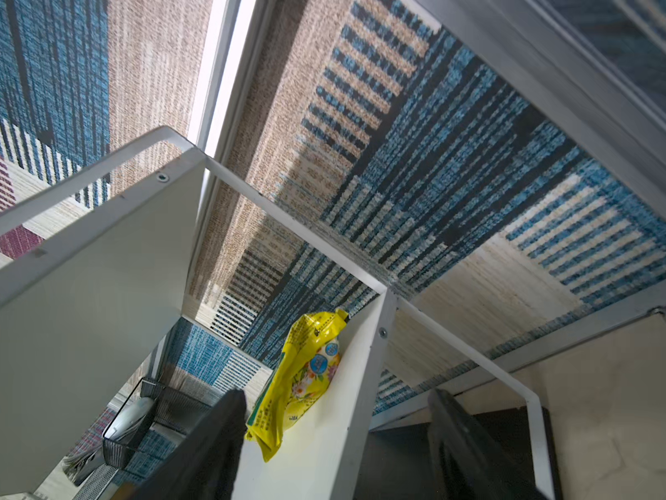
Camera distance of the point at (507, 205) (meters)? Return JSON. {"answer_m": 0.246}
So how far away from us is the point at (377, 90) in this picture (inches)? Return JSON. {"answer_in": 9.0}
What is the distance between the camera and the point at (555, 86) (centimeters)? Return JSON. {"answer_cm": 16.6}
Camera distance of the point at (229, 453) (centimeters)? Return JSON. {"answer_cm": 8.2}
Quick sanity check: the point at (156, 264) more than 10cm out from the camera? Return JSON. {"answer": true}
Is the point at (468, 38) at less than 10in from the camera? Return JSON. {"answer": true}
